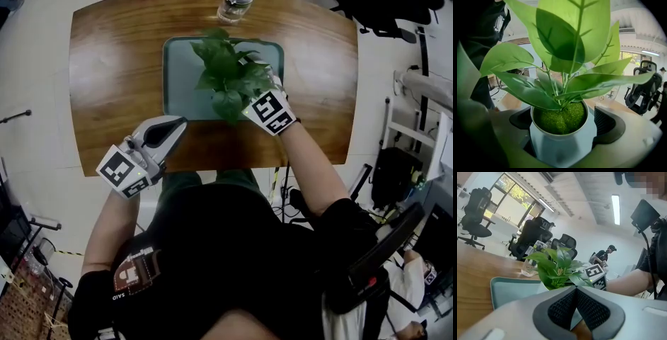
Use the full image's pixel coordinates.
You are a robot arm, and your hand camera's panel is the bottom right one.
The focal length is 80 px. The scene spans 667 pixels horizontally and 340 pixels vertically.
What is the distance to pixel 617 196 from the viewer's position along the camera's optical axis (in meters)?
1.083

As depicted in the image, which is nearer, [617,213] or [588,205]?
[617,213]

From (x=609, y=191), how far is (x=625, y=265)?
100.23 inches

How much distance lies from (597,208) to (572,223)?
1.814 m

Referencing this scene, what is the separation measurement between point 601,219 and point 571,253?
2.898m

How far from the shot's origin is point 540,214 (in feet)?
15.495

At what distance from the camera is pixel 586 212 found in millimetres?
3142

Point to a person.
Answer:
(608,252)

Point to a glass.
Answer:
[530,266]

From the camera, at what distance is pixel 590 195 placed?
198.2cm

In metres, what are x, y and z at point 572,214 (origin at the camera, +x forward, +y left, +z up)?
(4.116, -0.608, 2.529)

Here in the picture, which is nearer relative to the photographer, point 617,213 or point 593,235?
point 617,213

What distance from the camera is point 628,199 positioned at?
46.96 inches

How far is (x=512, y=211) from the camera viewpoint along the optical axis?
3.743 m

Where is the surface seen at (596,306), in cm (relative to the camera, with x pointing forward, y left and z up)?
(7.9, -3.9, -6.3)

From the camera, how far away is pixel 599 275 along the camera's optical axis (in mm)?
212

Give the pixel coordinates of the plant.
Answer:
[555, 266]

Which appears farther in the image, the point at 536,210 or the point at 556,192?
the point at 536,210

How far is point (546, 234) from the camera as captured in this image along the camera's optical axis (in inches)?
49.80

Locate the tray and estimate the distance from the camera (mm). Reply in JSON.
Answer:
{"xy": [510, 289], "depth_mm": 237}

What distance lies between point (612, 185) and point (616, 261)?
2.539 meters
